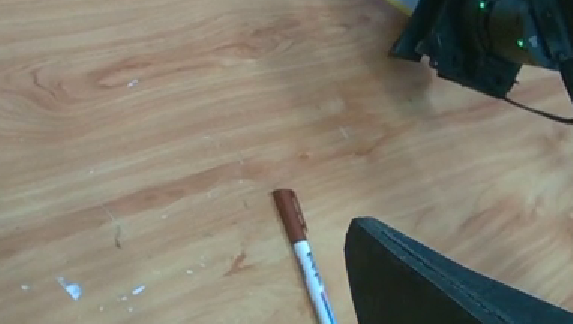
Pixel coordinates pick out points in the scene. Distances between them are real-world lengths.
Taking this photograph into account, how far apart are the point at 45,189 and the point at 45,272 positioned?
5.3 centimetres

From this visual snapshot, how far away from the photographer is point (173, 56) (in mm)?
484

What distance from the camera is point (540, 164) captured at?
0.657 m

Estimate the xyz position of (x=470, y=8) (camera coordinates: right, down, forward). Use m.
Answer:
(0.128, -0.111, 0.495)

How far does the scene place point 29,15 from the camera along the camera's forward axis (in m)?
0.432

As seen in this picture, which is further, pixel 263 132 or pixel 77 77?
pixel 263 132

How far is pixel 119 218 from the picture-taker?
0.405 metres

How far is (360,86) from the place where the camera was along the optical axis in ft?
1.890

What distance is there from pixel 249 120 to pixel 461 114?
0.746ft

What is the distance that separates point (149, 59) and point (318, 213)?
16.9 centimetres

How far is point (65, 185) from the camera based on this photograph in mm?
395

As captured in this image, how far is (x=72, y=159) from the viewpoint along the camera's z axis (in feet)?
1.328

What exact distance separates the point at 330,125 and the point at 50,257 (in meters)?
0.256

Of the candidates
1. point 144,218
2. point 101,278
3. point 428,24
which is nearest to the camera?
point 101,278

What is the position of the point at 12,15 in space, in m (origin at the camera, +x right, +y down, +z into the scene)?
(-0.191, -0.103, 0.425)

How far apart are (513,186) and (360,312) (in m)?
0.510

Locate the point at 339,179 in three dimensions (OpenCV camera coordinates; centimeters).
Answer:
(3.8, 1.3, 51.7)

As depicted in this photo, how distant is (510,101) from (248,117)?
11.08 inches

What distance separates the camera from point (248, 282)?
43.6 cm

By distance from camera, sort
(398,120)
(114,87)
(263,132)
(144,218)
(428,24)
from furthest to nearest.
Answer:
(398,120) → (428,24) → (263,132) → (114,87) → (144,218)

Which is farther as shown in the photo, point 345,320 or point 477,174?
point 477,174

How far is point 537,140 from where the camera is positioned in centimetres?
67.0

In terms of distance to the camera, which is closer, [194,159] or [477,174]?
[194,159]
